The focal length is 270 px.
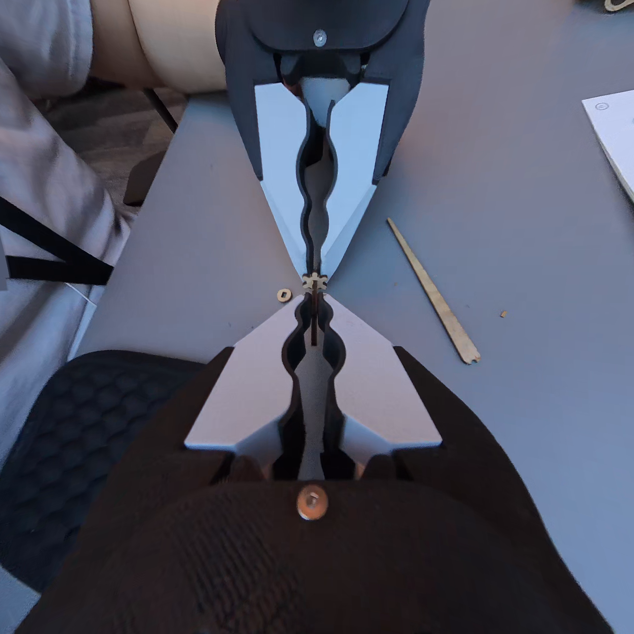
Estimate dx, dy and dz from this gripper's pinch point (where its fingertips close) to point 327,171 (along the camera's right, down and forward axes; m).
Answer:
(0.010, -0.103, 0.058)

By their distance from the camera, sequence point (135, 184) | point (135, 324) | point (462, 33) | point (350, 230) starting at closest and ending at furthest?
point (350, 230) → point (135, 324) → point (462, 33) → point (135, 184)

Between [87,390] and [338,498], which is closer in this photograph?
[338,498]

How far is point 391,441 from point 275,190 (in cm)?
13.0

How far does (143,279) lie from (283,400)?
0.20 metres

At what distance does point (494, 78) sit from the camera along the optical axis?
0.20 m

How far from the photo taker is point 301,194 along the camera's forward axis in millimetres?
140

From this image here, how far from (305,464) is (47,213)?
26.0 cm

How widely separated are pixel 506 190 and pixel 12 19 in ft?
1.25

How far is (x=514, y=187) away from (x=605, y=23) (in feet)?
0.53

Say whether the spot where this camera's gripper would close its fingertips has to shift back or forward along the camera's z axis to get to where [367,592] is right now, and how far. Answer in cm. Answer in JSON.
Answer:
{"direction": "back", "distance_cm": 11.3}

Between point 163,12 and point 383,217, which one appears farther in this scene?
point 163,12

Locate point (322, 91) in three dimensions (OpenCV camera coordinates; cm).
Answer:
(0.3, -12.1, 14.2)

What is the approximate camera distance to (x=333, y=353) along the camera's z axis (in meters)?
0.10

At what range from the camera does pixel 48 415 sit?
0.17 metres

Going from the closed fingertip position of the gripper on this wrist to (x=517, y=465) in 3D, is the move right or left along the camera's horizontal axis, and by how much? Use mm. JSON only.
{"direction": "right", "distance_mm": 93}

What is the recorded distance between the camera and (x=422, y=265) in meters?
0.17

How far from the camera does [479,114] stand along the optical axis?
0.19m

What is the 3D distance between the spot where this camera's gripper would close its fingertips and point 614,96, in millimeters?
234

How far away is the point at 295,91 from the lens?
0.478 feet

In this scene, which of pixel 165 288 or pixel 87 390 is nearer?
pixel 87 390

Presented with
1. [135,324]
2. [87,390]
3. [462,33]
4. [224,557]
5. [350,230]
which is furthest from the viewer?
[462,33]

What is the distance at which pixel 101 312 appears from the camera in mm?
216

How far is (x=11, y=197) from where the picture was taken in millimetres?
184

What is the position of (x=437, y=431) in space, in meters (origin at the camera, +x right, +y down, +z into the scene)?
(0.030, 0.029, 0.067)

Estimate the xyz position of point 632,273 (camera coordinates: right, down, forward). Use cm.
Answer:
(16.1, -2.2, 13.6)

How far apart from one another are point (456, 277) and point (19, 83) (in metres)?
0.39
